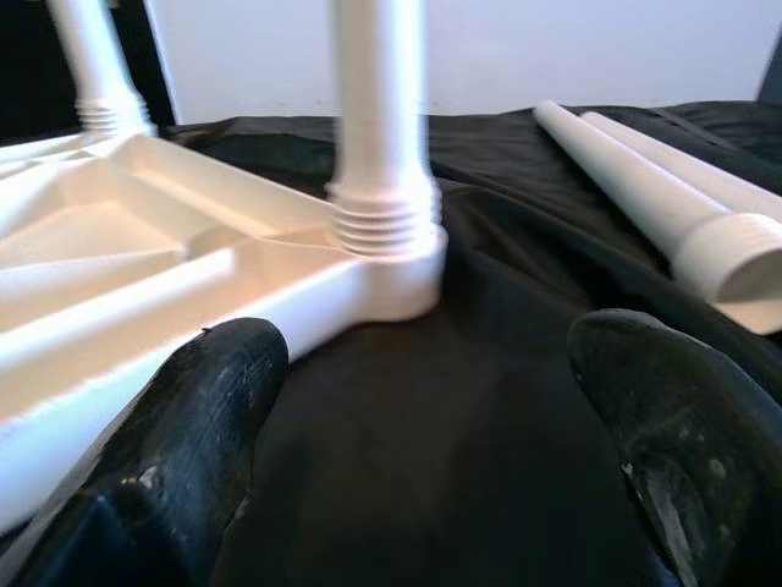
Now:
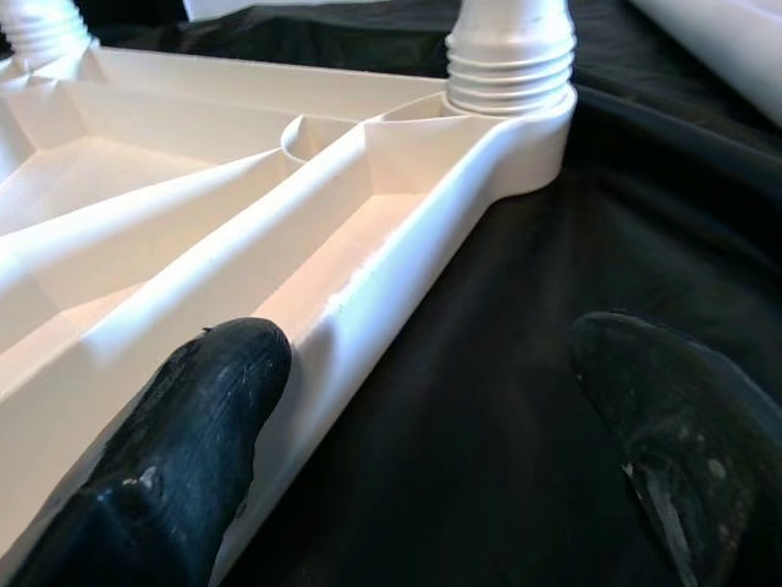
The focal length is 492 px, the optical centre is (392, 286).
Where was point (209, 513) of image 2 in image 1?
on the gripper
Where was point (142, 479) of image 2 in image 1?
on the gripper
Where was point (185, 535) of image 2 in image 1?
on the gripper
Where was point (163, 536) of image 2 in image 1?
on the gripper
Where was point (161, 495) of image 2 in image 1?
on the gripper
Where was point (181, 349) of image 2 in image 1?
on the gripper
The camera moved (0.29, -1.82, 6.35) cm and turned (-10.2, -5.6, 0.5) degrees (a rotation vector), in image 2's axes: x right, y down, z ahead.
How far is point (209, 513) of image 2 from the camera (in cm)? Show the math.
Same point in image 1: it moves with the camera, so can't triangulate
Depth ≈ 6.5 cm
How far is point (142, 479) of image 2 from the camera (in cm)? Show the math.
Same point in image 1: it moves with the camera, so can't triangulate
Depth ≈ 5.6 cm
